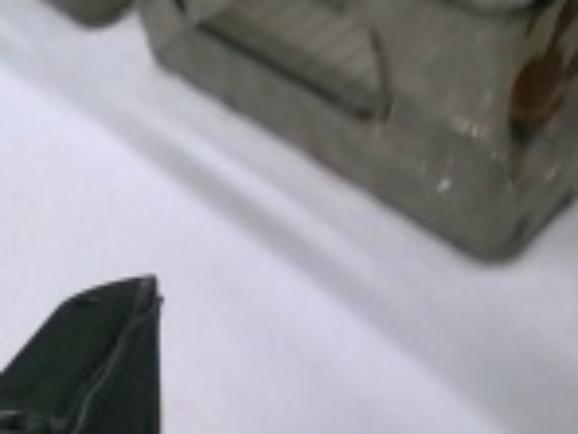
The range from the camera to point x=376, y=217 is 23 cm.
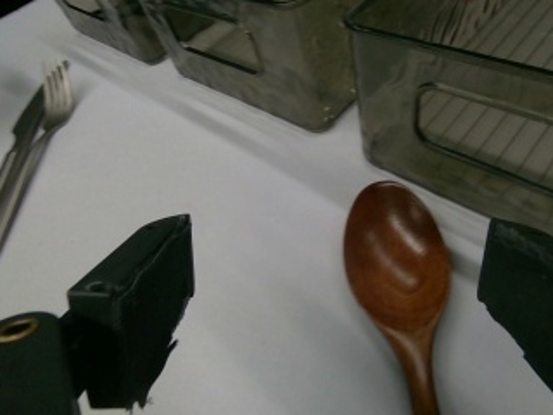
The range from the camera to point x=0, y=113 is 34 cm.
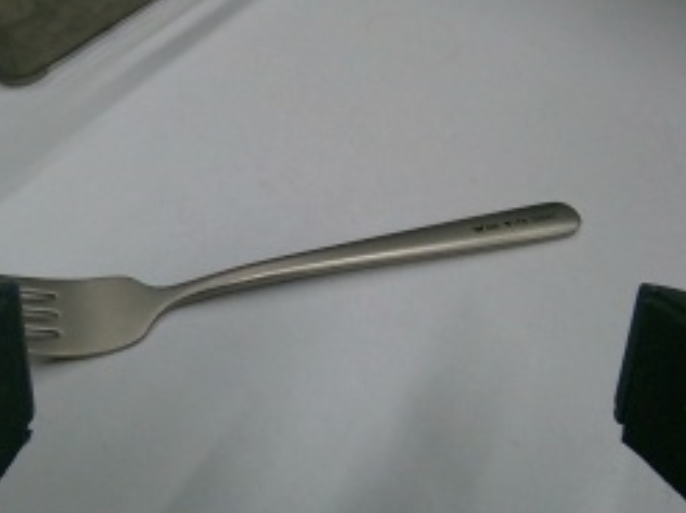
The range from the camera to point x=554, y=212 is 20 cm.
